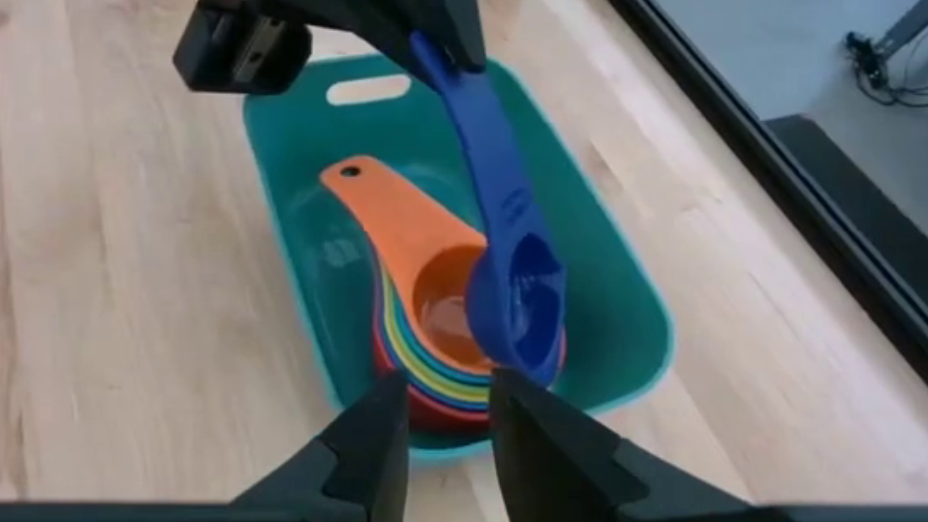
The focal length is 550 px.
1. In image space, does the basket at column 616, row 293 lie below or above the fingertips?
above
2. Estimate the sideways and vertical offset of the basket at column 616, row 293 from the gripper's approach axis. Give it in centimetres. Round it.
right: 9 centimeters / down: 3 centimeters
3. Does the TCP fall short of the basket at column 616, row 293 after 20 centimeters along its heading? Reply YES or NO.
NO
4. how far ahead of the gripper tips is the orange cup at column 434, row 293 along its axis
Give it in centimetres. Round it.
12 centimeters
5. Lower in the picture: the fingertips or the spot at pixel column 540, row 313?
the fingertips
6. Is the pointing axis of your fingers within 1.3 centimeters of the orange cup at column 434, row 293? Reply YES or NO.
NO
